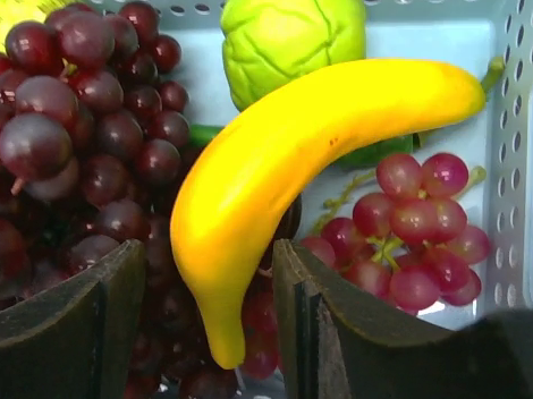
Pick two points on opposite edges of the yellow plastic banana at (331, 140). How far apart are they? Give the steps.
True size ~ 11.4 cm
Edge pixels: (191, 289), (408, 60)
Size in pixels = sqrt((408 - 191)**2 + (289 - 60)**2) = 315 px
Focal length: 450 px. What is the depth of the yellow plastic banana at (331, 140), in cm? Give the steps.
Depth = focal length * true size / size in pixels = 450 * 11.4 / 315 = 16.3 cm
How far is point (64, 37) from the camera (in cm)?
16.6
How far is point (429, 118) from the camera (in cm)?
16.8
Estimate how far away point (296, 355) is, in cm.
9.7
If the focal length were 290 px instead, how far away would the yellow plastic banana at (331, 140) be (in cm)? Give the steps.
Depth = focal length * true size / size in pixels = 290 * 11.4 / 315 = 10.5 cm
